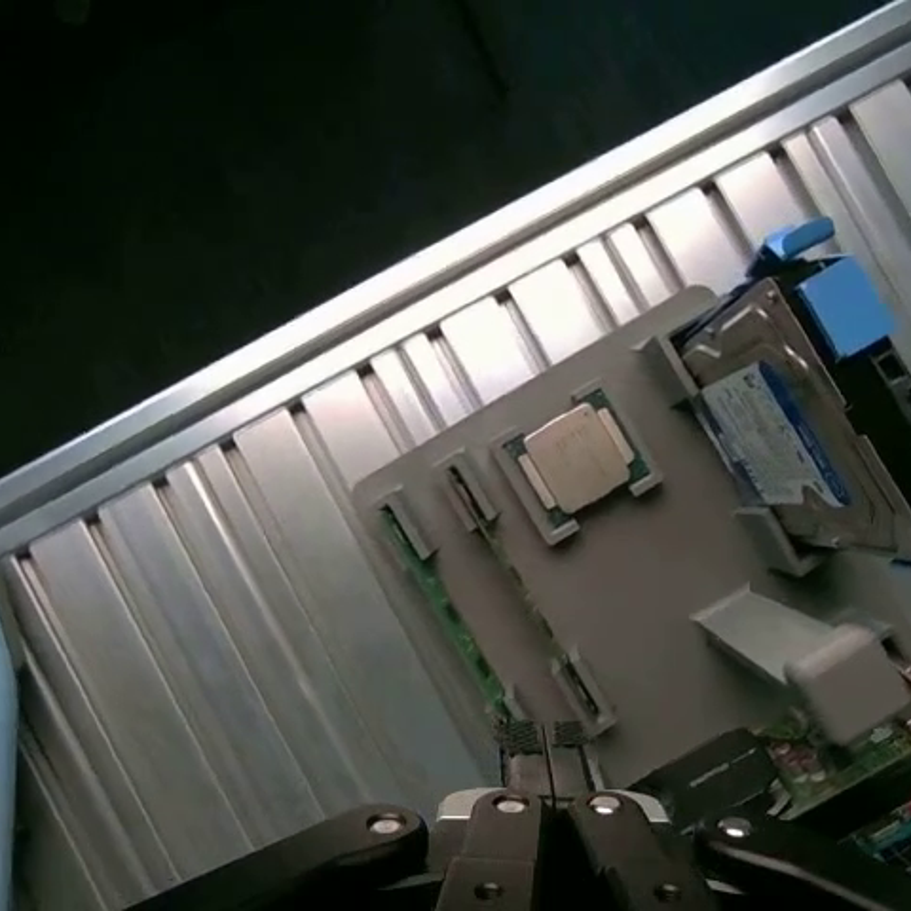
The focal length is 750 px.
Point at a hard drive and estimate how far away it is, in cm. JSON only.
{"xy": [807, 403], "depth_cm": 24.5}
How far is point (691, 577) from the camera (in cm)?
36.8
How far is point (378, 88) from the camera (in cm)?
124.4
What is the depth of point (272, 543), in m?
0.38
